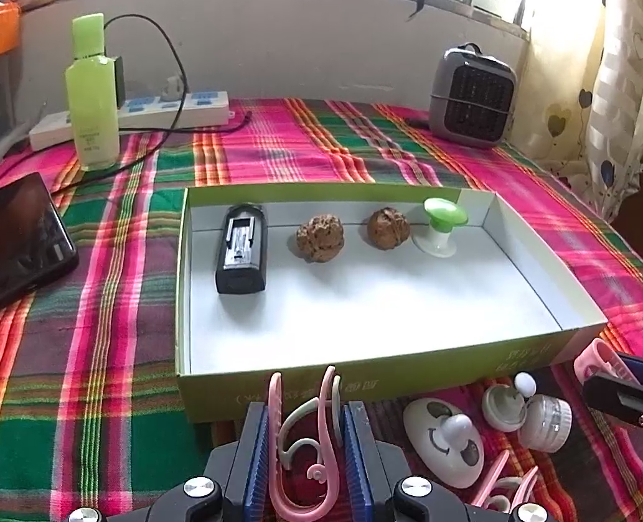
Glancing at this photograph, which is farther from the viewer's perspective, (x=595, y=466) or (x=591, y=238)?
(x=591, y=238)

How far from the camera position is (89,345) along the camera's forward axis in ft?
0.56

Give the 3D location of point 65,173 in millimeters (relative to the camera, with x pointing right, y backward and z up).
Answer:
(-250, -312, 96)

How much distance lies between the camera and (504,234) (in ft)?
0.94

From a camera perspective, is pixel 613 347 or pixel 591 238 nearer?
pixel 613 347

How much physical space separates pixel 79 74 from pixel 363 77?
19.59 inches

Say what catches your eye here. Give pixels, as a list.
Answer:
- pink clip (305, 465)

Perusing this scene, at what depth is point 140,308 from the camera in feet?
0.64

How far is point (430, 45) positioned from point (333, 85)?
20.6 cm

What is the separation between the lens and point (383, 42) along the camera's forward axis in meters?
0.60

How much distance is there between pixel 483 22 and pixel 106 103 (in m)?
0.69

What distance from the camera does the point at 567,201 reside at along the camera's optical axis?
0.42 meters

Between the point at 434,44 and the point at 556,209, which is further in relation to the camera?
the point at 434,44

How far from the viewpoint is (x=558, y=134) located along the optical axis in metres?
0.68

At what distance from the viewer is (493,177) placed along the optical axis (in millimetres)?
423

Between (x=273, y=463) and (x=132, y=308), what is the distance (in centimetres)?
13.5

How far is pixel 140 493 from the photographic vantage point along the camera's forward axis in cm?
12.0

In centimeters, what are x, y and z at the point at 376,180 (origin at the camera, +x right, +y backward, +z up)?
(5.1, -35.1, 7.6)
